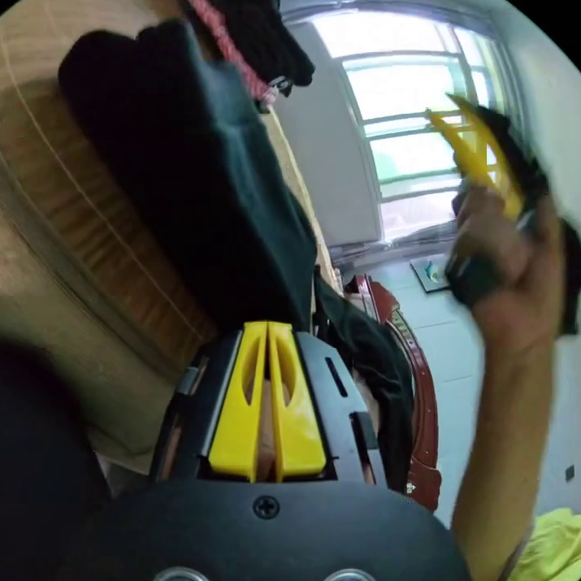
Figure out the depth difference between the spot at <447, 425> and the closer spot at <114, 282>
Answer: 1.035 m
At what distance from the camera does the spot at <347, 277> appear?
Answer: 2.467 m
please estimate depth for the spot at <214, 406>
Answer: 0.068 m
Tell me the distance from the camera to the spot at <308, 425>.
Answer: 0.067 m
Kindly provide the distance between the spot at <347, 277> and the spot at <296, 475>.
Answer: 2.499 m
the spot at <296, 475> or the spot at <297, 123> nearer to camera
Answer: the spot at <296, 475>
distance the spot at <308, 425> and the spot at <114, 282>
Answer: 0.115 m
